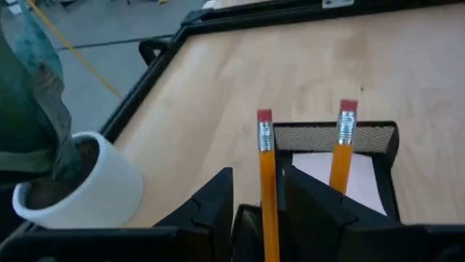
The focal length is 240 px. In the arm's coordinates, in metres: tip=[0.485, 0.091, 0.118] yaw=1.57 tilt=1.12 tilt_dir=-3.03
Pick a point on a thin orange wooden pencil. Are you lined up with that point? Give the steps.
Thin orange wooden pencil: at (265, 181)
Spot straight below the gripper: (258, 180)
Error right in the picture ~ 0.003 m
Error up in the picture ~ 0.000 m
Picture right, in the arm's axes = (cos(yaw), sin(yaw)) = (cos(1.57), sin(1.57)) = (0.001, 1.000)
Picture up, in the arm's axes = (-sin(yaw), cos(yaw)) = (-1.000, 0.001)
Move = error right * picture right + error up * picture up = 0.003 * (0.001, 1.000) + 0.000 * (-1.000, 0.001) = (0.000, 0.003) m
New position = tip + move = (0.485, 0.091) + (0.000, 0.003) = (0.485, 0.094) m
Distance to move = sqrt(0.000**2 + 0.003**2) = 0.003 m
Lined up (within 0.02 m)? 0.003 < 0.02, so yes
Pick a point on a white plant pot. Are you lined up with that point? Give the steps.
White plant pot: at (80, 185)
Spot straight below the gripper: (258, 180)
Error right in the picture ~ -0.172 m
Error up in the picture ~ 0.052 m (measured parallel to the ground, though from here the point appears below the landing spot)
Picture right, in the arm's axes = (cos(yaw), sin(yaw)) = (cos(1.57), sin(1.57)) = (0.001, 1.000)
Picture up, in the arm's axes = (-sin(yaw), cos(yaw)) = (-1.000, 0.001)
Move = error right * picture right + error up * picture up = -0.172 * (0.001, 1.000) + 0.052 * (-1.000, 0.001) = (-0.052, -0.172) m
New position = tip + move = (0.485, 0.091) + (-0.052, -0.172) = (0.433, -0.081) m
Distance to move = sqrt((-0.052)**2 + (-0.172)**2) = 0.180 m
Lined up (within 0.02 m)? 0.180 >= 0.02, so no
